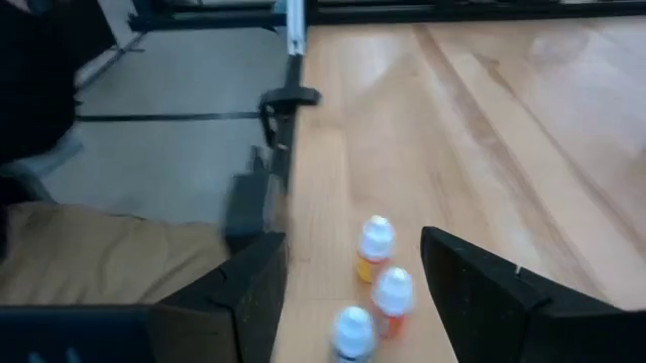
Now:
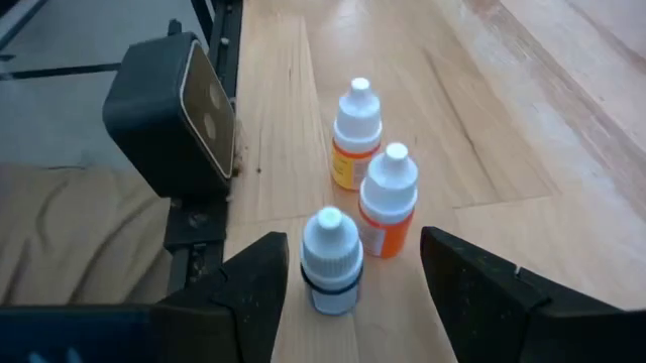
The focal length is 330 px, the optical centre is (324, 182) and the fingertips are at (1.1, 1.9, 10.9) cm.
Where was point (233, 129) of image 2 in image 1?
[290, 228]
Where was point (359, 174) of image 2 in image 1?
[374, 273]
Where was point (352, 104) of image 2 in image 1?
[372, 232]
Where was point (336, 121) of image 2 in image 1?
[360, 239]
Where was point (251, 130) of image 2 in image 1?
[302, 225]
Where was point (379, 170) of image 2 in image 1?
[386, 283]
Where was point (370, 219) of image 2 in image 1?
[379, 311]
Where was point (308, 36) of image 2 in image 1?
[347, 151]
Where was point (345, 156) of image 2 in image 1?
[364, 260]
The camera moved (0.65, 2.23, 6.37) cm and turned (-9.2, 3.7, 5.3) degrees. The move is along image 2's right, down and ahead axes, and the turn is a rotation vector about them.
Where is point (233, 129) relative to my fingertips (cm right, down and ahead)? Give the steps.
Same point in image 1: (290, 228)
Lens distortion: small
Corrected for the turn = (290, 228) rotated by (9.2, -3.7, -5.3) degrees = (271, 179)
Disparity in y = 179 − 129 = 50 px
Pixels from centre = 179 − 182 = -3 px
Depth = (focal length × move down − pixels from centre × move ahead) ÷ disparity = (330 × 2.23 − (-3) × 6.37) ÷ 50 = (735.9 − (-19.11)) ÷ 50 = 755.01 ÷ 50 = 15.1 cm
Right of the camera = (x − centre x) × depth ÷ focal length = (233 − 324) × 15.1 ÷ 330 = -4.2 cm
Down from the camera = (y − centre y) × depth ÷ focal length = (129 − 182) × 15.1 ÷ 330 = -2.4 cm
Offset = (right, down, depth) − fingertips = (-4.2, -2.4, 15.1) − (1.1, 1.9, 10.9) = (-5.3, -4.3, 4.2) cm
Between the fingers? no
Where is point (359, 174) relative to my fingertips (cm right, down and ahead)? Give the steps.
Same point in image 1: (374, 273)
Lens distortion: small
Corrected for the turn = (374, 273) rotated by (9.2, -3.7, -5.3) degrees = (357, 214)
Disparity in y = 214 − 174 = 40 px
Pixels from centre = 214 − 182 = 32 px
Depth = (focal length × move down − pixels from centre × move ahead) ÷ disparity = (330 × 2.23 − 32 × 6.37) ÷ 40 = (735.9 − 203.84) ÷ 40 = 532.06 ÷ 40 = 13.3 cm
Right of the camera = (x − centre x) × depth ÷ focal length = (359 − 324) × 13.3 ÷ 330 = 1.4 cm
Down from the camera = (y − centre y) × depth ÷ focal length = (174 − 182) × 13.3 ÷ 330 = -0.3 cm
Offset = (right, down, depth) − fingertips = (1.4, -0.3, 13.3) − (1.1, 1.9, 10.9) = (0.3, -2.2, 2.4) cm
Between the fingers? no
